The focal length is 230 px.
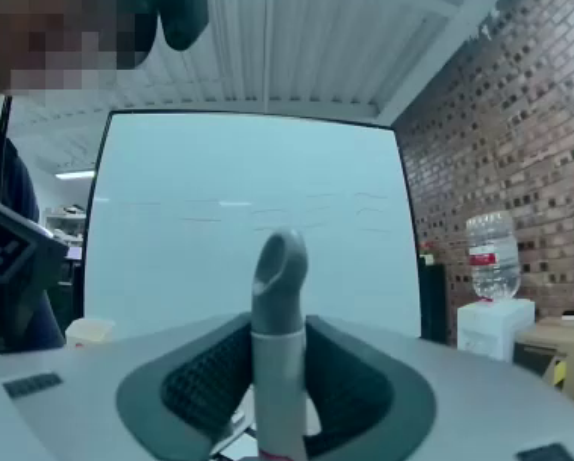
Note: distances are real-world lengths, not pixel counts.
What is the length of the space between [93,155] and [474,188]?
15.700ft

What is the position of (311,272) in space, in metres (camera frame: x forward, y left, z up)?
(0.738, -0.078, -0.135)

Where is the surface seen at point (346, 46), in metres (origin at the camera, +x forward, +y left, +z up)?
(1.536, -0.526, 1.555)

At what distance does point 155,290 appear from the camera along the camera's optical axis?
62.9 cm

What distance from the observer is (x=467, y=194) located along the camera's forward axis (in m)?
1.29

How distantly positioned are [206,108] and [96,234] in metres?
2.17

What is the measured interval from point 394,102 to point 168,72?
226.8cm

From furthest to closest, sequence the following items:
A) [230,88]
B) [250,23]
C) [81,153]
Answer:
1. [81,153]
2. [230,88]
3. [250,23]

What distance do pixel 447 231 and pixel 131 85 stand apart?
320.0 centimetres

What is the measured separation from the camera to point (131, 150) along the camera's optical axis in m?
0.65

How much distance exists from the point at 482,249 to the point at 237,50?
223.6cm

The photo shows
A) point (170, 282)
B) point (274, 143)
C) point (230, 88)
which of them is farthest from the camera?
point (230, 88)

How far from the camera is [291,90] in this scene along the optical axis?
2.12m

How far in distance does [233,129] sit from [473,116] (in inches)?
58.85

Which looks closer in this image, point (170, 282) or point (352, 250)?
point (170, 282)

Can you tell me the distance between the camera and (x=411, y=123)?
176.0cm

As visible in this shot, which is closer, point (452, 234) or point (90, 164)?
point (452, 234)

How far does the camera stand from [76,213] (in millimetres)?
3104

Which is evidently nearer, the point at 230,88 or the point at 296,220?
the point at 296,220

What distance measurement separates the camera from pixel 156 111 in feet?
2.25

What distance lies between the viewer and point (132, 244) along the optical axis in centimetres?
62.7

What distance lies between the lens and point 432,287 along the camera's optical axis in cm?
154.0

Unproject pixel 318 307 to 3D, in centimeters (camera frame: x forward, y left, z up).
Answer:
(73.0, -10.2, -24.8)
